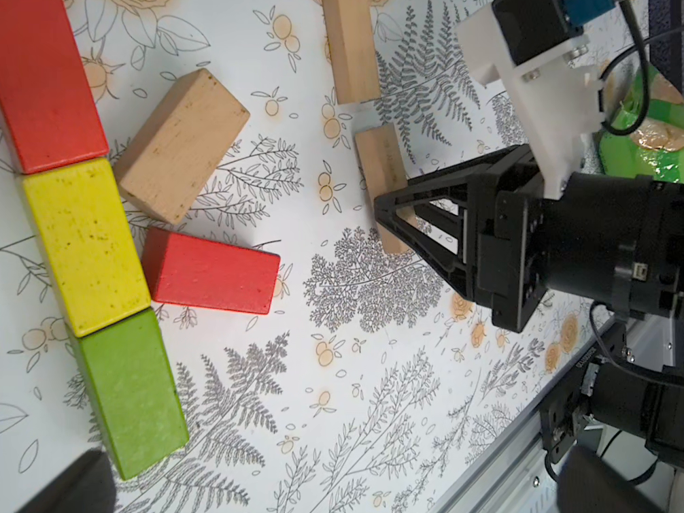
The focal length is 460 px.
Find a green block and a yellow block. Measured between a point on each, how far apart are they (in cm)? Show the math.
Green block: pixel (132, 392), depth ≈ 18.6 cm
Yellow block: pixel (86, 247), depth ≈ 17.2 cm
Gap across the image ≈ 5.7 cm
Depth gap = 18.6 − 17.2 = 1.4 cm
Straight-line distance = √(gap across the image² + depth gap²) = √(5.7² + 1.4²) = 5.9 cm
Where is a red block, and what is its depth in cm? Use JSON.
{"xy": [30, 73], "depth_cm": 15.8}
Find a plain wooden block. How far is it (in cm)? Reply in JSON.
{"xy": [181, 144], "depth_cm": 19.2}
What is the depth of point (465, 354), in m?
0.379
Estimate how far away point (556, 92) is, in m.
0.218
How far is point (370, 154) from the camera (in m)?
0.282
